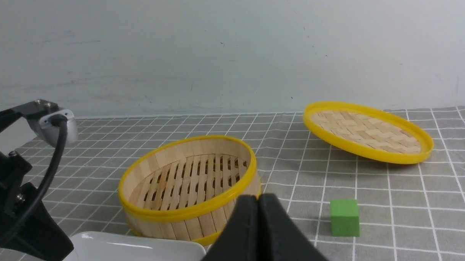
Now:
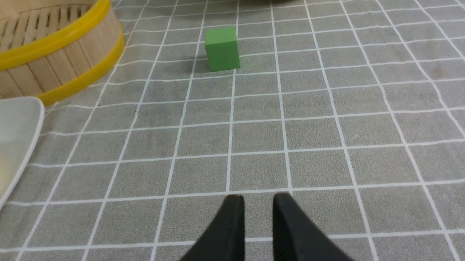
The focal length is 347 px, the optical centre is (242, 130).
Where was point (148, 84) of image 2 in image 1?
hidden
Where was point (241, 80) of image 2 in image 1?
[360, 251]
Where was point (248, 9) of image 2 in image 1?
[366, 172]
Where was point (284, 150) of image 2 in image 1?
out of view
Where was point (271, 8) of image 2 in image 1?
[388, 174]
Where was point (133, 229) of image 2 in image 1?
out of view
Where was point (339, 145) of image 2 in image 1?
out of view
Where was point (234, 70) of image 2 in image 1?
[354, 238]
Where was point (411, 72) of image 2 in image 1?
out of view
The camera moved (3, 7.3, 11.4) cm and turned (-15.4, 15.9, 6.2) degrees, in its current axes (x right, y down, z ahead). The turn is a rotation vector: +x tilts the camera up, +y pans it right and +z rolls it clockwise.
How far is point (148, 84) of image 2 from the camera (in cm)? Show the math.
Match in image 1: hidden, so can't triangulate
Depth ≈ 40.3 cm
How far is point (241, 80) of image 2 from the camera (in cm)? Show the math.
Match in image 1: (360, 251)
Lens distortion: small
With the camera's turn undone = (360, 251) rotated by (15.4, -15.9, -6.2) degrees = (262, 142)
Shift in y = 142 − 80 = 62 px
Pixels from centre = 142 − 130 = 12 px
Depth = (focal length × move down − pixels from centre × move ahead) / shift = (347 × 7.3 − 12 × 11.4) / 62 = (2533.1 − 136.8) / 62 = 2396.3 / 62 = 38.7 cm
